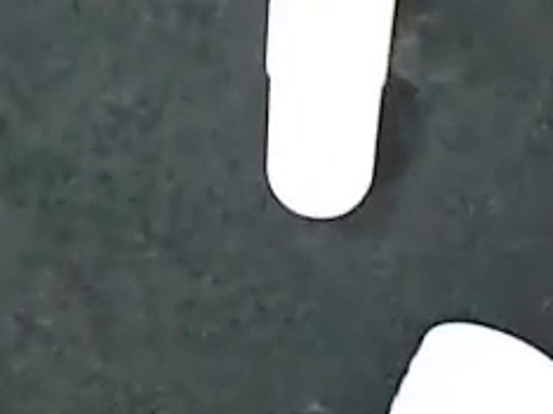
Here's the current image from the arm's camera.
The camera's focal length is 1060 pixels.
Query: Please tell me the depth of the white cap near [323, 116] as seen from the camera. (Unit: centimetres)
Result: 11.1 cm
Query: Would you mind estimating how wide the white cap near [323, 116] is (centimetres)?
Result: 1.1 cm
